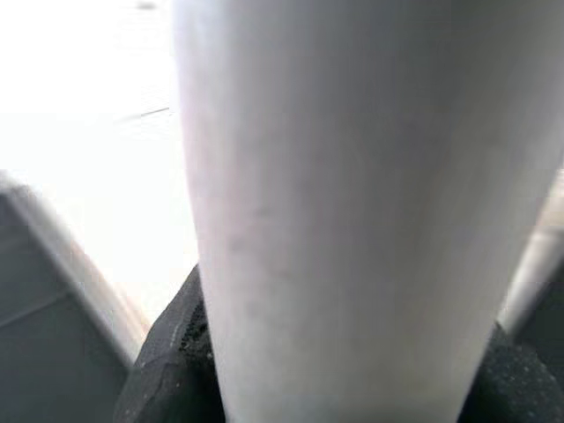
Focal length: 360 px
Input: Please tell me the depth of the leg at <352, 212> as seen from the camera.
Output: 4.9cm
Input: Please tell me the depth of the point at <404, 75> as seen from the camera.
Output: 4.2cm
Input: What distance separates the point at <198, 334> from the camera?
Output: 6.2cm
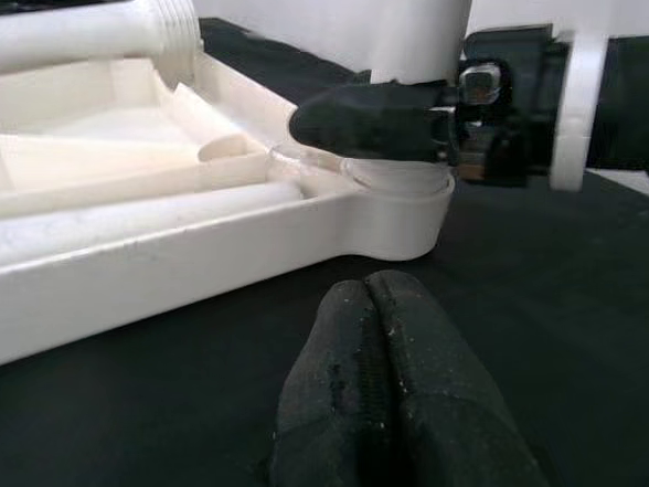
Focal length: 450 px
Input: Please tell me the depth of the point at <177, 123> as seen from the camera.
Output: 33.9cm
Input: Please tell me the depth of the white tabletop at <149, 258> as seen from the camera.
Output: 17.9cm
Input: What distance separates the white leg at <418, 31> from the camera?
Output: 16.4cm
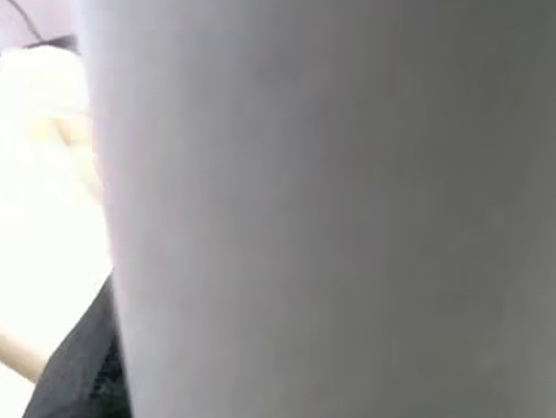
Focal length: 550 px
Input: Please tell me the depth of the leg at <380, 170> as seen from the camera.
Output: 4.7cm
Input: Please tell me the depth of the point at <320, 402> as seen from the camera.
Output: 5.9cm
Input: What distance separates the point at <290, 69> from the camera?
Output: 4.4cm
